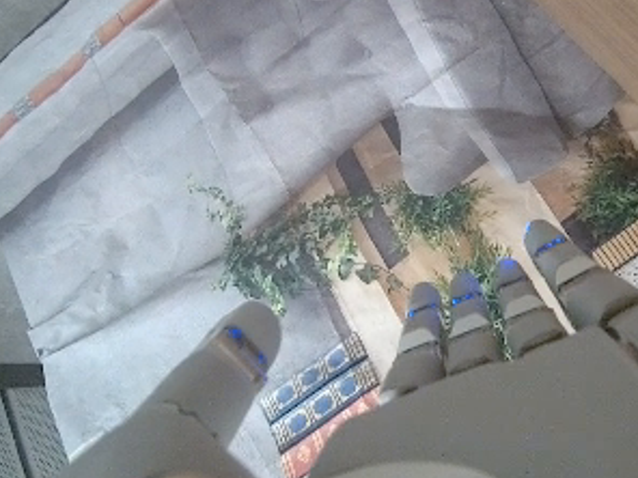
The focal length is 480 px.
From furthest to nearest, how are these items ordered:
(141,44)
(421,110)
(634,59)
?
1. (141,44)
2. (421,110)
3. (634,59)

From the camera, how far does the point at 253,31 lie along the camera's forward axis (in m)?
0.764

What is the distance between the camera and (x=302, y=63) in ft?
2.352

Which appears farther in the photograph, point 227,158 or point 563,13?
point 227,158

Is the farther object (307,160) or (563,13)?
(307,160)

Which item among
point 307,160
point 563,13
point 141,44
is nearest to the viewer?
point 563,13

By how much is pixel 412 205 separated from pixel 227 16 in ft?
1.413

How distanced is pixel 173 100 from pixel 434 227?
0.456 meters

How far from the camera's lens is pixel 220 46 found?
0.780 metres

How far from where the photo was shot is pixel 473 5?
0.606m

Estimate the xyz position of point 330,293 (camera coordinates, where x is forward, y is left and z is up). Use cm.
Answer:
(58.4, -1.9, -5.9)

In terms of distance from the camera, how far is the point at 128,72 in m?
0.865

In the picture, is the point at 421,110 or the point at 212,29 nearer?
the point at 421,110

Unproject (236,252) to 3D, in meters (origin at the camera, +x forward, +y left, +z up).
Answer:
(0.674, 0.097, -0.017)

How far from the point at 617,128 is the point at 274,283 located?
435mm

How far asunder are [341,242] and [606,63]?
1.176 feet

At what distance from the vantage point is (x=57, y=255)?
2.785 feet

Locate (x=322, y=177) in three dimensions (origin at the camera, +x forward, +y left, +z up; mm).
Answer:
(665, -11, 75)

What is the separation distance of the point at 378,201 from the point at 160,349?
13.41 inches

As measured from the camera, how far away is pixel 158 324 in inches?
28.14

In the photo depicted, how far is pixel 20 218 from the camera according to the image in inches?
36.10

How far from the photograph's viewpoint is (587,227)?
45.2cm

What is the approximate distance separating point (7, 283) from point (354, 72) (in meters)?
1.172
